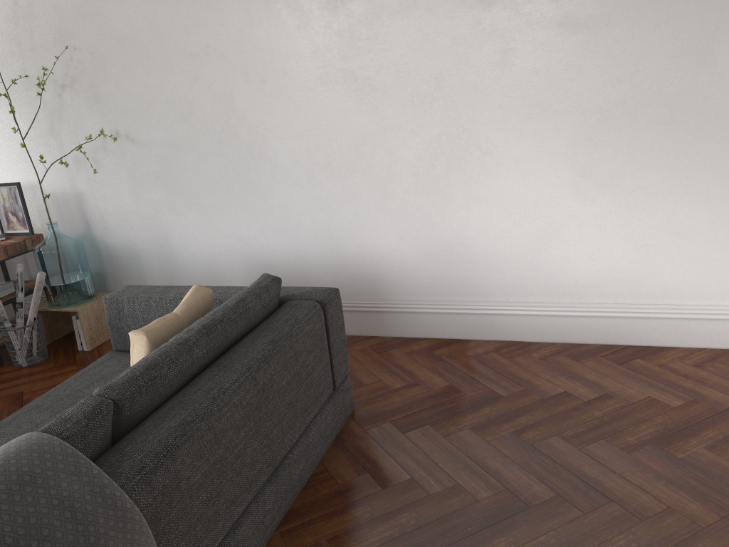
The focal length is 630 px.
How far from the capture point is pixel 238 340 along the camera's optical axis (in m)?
2.49

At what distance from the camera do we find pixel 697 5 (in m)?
2.91

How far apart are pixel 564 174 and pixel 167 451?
2.48m

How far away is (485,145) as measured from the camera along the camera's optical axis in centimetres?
342

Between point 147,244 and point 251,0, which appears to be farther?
point 147,244

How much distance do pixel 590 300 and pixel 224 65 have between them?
2.52 m

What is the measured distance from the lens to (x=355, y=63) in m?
3.49

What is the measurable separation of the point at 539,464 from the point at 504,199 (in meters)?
1.52

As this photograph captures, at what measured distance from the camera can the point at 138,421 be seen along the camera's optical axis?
193 centimetres

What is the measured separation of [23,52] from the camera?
4163mm

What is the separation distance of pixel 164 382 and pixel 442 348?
6.65ft

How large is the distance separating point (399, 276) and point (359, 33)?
55.1 inches

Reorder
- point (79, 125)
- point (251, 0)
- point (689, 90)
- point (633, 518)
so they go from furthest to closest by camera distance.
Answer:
1. point (79, 125)
2. point (251, 0)
3. point (689, 90)
4. point (633, 518)

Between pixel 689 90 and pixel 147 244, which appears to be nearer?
pixel 689 90

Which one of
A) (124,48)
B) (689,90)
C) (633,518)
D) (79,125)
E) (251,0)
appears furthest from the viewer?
(79,125)

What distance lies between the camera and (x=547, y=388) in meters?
3.14

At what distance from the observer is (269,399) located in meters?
2.31

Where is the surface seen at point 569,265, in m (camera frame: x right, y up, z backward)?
(1.13, 0.12, -3.49)

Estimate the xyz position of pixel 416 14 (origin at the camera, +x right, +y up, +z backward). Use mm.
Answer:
(271, 1429, -3309)

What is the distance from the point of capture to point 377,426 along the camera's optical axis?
2.97 m

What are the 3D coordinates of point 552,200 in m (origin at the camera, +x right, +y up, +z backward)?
(1.01, 0.47, -3.41)

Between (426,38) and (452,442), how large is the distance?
2072 millimetres

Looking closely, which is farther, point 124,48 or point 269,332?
point 124,48
